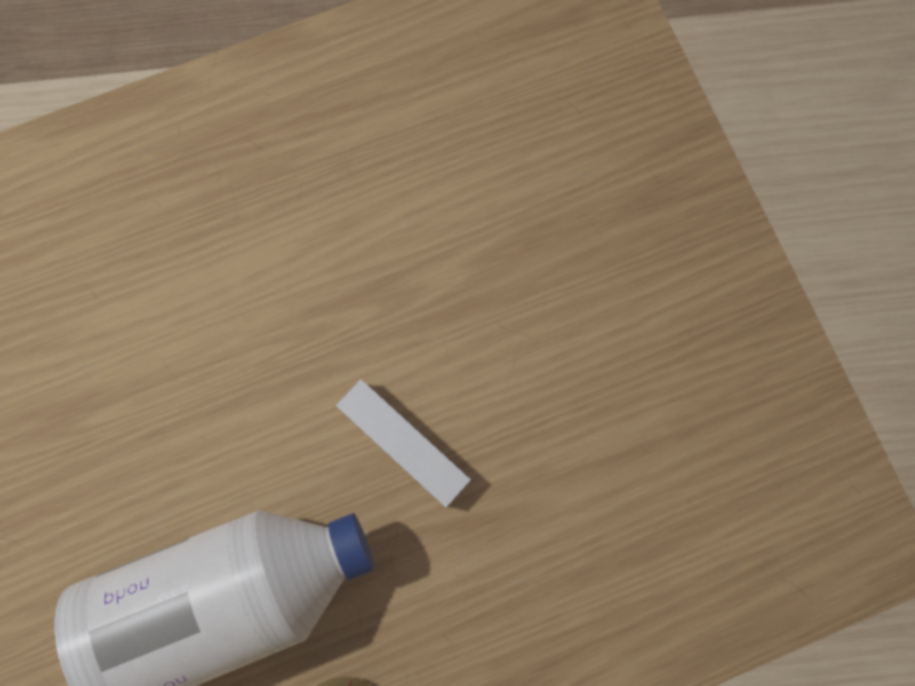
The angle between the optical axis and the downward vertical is 11°.
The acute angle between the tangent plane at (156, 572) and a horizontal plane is 43°.
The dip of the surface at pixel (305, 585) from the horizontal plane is 42°.
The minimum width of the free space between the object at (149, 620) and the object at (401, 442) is 3.5 cm.
